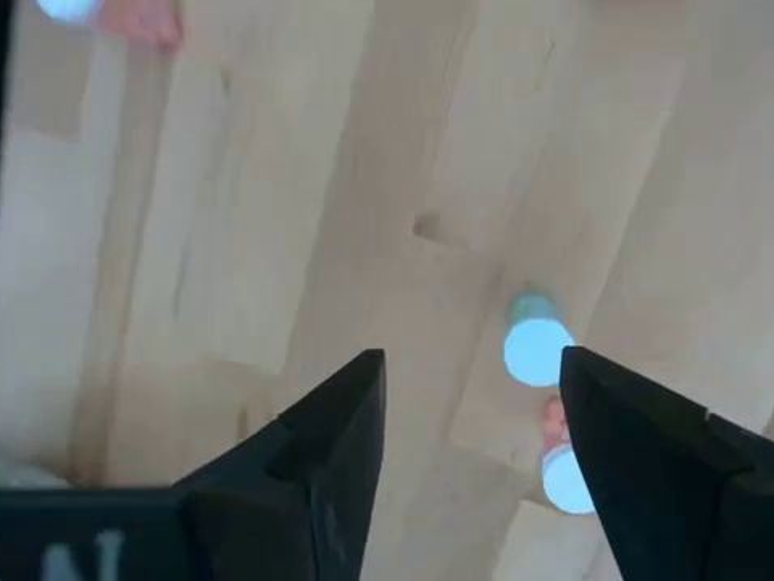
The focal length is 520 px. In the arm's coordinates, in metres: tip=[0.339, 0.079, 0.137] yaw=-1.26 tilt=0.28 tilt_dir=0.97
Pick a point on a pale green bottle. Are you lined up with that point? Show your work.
Pale green bottle: at (534, 346)
Going straight down, the gripper lands at: (502, 285)
Offset right in the image ≈ 0.014 m
Offset up in the image ≈ -0.016 m
Image right, in the arm's axes = (cos(yaw), sin(yaw)) = (cos(-1.26), sin(-1.26)) = (0.306, -0.952)
Image up, in the arm's axes = (-sin(yaw), cos(yaw)) = (0.952, 0.306)
Move = offset right × image right + offset up × image up = 0.014 × (0.306, -0.952) + (-0.016) × (0.952, 0.306) = (-0.011, -0.018) m
New position = tip + move = (0.339, 0.079) + (-0.011, -0.018) = (0.328, 0.061) m
Length of the move = √((-0.011)² + (-0.018)²) = 0.021 m
Lined up (within 0.02 m)? 0.021 ≥ 0.02, so no
